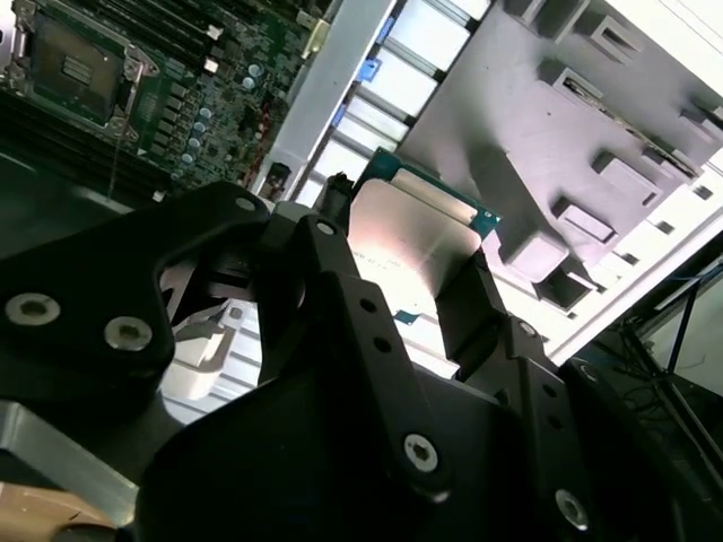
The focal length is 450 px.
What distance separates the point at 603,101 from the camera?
332mm

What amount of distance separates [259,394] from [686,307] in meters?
1.511

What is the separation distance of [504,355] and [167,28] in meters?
0.311

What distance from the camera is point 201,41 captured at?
0.986 feet

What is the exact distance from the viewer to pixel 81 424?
0.060 m

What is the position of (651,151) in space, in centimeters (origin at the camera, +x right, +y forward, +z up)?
(22.9, 34.8, 9.2)

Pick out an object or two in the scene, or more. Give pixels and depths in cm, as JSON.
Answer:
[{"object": "small flat square silver cpu", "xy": [412, 242], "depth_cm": 14.5}]

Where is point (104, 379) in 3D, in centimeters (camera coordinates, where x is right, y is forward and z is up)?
(-3.5, 6.0, -1.5)

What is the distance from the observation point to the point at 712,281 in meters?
1.283

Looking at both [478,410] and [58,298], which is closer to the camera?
[58,298]

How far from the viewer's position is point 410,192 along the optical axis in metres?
0.146

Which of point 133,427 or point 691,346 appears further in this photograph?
point 691,346

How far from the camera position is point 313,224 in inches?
4.41

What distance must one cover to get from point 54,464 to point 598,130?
0.387 meters

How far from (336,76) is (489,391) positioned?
0.132 m

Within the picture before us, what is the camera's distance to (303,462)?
6.3cm

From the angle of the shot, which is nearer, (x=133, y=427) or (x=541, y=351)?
(x=133, y=427)

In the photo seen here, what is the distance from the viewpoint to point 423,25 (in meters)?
0.313
